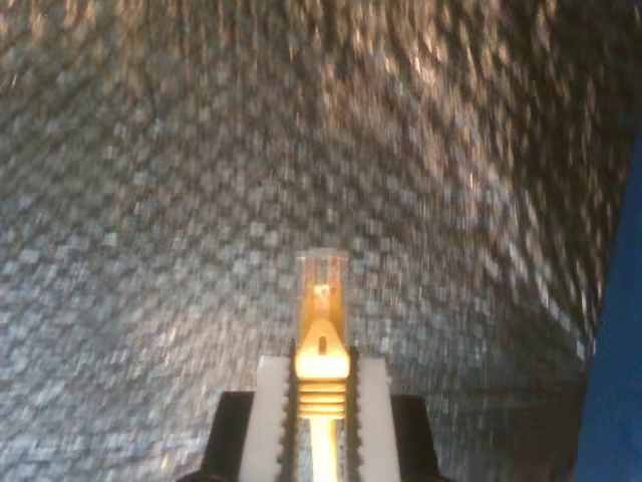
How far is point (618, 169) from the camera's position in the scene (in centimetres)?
27.4

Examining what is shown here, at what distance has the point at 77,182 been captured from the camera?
239 mm

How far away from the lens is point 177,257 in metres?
0.25

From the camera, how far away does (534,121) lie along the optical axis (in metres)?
0.26

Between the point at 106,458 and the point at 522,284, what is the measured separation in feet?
0.65

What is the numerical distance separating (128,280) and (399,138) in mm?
126

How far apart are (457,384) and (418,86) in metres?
0.14

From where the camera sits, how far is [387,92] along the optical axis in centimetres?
24.5

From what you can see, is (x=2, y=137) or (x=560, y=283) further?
(x=560, y=283)

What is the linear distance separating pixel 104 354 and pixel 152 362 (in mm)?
20

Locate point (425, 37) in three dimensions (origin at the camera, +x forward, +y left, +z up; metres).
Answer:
(0.242, -0.038, 0.079)

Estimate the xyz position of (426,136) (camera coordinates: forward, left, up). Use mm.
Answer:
(253, -41, 42)

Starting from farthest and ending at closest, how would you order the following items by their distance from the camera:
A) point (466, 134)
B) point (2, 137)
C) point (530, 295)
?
point (530, 295) → point (466, 134) → point (2, 137)

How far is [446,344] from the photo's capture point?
0.28 m

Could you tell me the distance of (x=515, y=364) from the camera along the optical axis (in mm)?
287

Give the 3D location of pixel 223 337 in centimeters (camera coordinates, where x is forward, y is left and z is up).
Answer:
(26.3, 4.5, -4.3)

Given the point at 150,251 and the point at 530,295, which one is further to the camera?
the point at 530,295

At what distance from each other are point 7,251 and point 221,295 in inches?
3.33

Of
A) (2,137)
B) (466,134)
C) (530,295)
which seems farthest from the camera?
(530,295)

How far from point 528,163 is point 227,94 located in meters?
0.13

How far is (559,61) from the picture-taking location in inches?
10.00

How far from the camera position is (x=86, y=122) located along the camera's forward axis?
0.768ft

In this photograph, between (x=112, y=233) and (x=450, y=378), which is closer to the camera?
(x=112, y=233)
